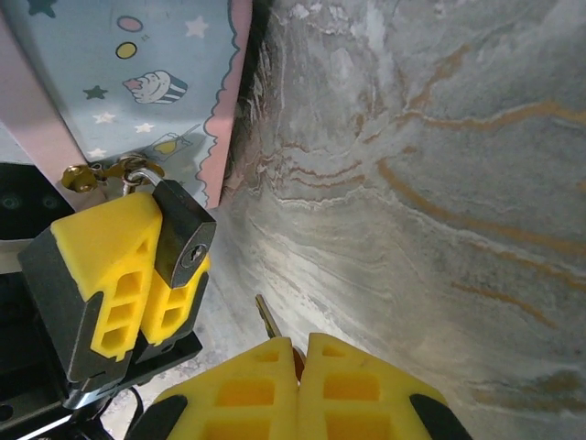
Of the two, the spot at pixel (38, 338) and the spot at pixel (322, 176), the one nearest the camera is the spot at pixel (322, 176).
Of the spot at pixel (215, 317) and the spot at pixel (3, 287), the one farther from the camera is the spot at pixel (215, 317).
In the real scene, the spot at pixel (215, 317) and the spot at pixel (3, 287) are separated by 10 in, point to point.
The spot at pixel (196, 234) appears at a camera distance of 5 in.
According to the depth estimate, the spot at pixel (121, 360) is 6 in from the camera.
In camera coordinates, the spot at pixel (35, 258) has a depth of 5 in.
